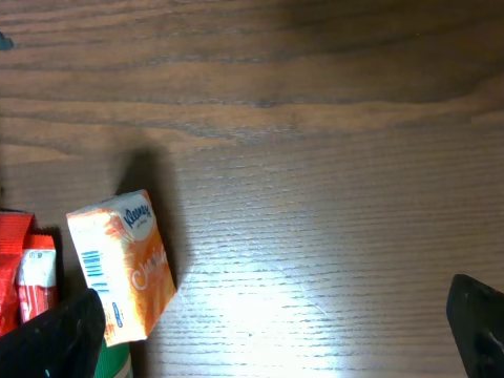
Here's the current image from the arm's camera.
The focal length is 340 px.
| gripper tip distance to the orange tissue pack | 107 millimeters |
